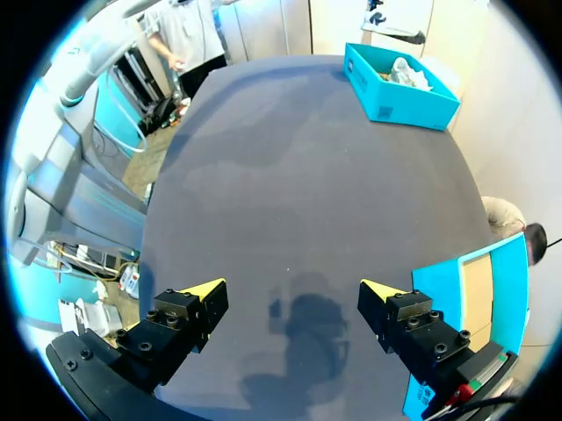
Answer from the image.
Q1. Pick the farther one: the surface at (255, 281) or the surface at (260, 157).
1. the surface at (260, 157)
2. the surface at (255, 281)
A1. 1

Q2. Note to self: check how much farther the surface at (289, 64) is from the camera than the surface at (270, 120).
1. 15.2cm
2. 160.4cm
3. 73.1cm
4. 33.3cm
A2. 1

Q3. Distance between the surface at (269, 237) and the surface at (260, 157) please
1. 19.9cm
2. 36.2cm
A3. 1

